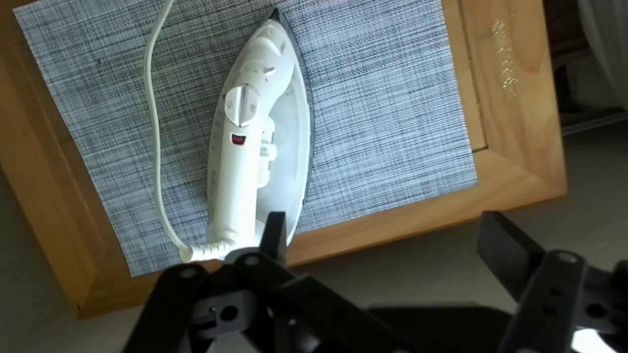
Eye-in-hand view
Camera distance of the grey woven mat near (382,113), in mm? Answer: 405
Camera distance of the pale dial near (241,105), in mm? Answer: 286
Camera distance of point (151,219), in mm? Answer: 449
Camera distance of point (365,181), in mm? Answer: 426
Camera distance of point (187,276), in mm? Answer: 105
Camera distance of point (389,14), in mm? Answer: 379
